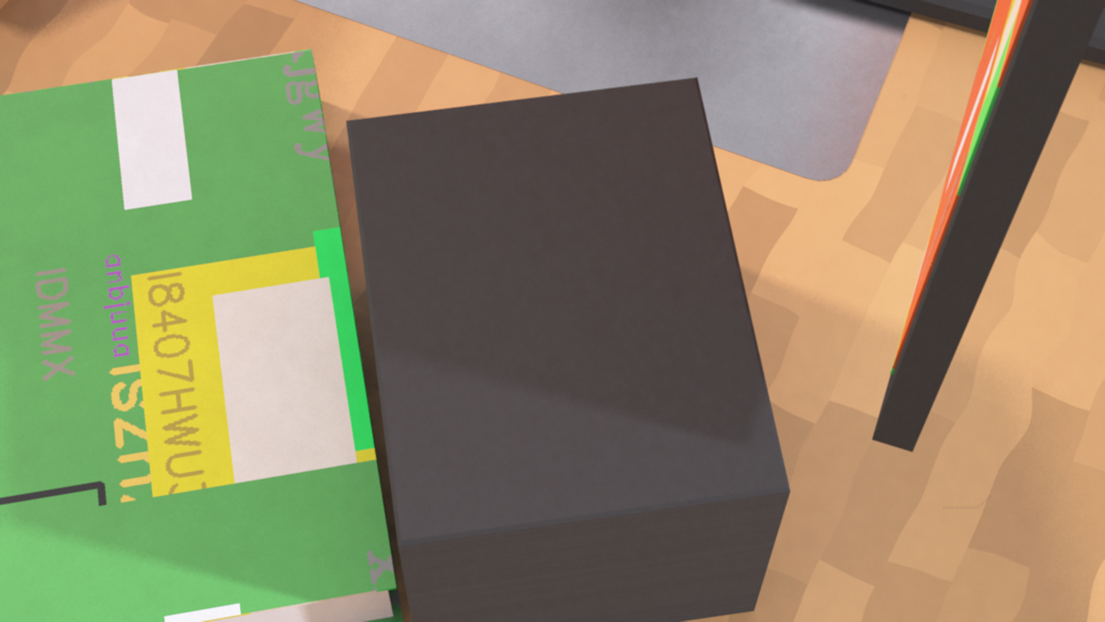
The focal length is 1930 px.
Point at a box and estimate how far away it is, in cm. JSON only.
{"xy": [566, 361], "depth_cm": 39.5}
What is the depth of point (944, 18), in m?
0.52
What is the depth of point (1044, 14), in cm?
24.8
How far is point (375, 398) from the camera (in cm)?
47.4
